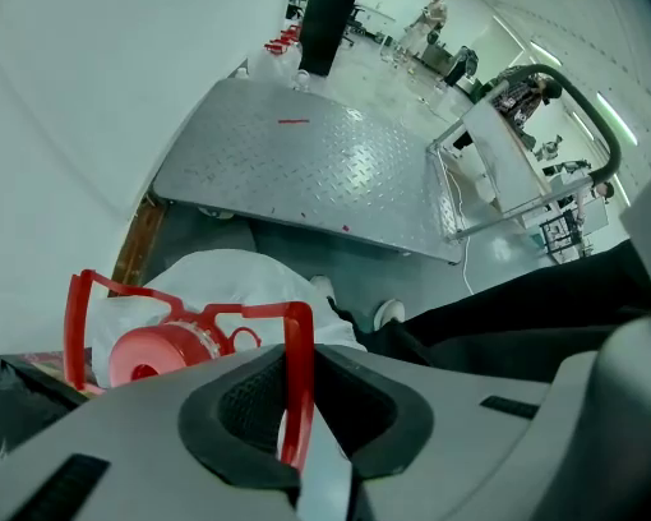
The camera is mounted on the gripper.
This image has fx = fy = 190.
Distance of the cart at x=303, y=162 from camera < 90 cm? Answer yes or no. Yes.
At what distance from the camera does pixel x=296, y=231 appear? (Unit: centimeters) 67.1
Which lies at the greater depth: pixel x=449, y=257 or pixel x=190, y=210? pixel x=449, y=257
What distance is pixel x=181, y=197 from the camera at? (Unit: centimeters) 40.2
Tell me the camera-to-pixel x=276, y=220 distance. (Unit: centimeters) 49.0
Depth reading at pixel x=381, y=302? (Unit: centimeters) 72.9
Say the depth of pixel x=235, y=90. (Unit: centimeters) 54.4
